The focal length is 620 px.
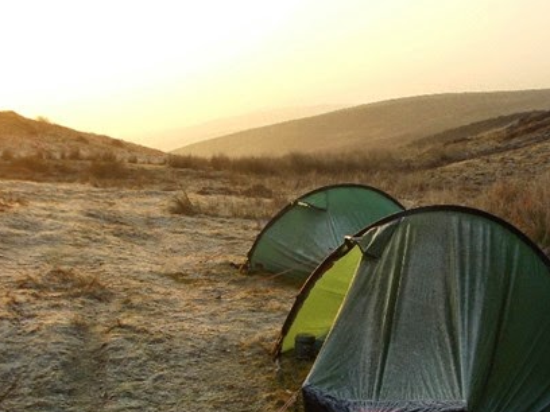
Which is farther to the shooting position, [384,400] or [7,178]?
[7,178]

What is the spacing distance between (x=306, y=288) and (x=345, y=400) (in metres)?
1.85

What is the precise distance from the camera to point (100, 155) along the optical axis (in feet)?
99.2

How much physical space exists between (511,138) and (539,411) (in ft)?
103

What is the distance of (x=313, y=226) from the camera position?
9.97m

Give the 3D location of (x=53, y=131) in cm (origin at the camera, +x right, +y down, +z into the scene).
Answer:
(-1329, -450, 3902)

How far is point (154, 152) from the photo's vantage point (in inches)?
1588

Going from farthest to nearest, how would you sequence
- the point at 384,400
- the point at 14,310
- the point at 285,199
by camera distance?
the point at 285,199
the point at 14,310
the point at 384,400

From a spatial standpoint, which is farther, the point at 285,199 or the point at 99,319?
the point at 285,199

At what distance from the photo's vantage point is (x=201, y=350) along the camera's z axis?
6942 millimetres

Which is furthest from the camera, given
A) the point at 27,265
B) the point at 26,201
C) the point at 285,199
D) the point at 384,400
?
the point at 285,199

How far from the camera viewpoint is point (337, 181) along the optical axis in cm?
2669

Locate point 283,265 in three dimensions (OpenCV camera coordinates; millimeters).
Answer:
(149, 973, 10073)

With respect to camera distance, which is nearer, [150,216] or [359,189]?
[359,189]

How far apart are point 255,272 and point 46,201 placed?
8.17m

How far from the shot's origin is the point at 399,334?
518 centimetres

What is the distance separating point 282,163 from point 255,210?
17.2 metres

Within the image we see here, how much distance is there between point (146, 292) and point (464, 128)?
5758 cm

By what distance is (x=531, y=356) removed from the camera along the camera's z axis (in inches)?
205

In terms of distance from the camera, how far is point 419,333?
5.15 metres

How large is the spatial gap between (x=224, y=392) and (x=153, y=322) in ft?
6.73

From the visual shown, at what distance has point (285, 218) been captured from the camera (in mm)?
10283

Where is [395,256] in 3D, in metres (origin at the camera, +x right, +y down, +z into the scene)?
(1.10, 0.46, 5.55)
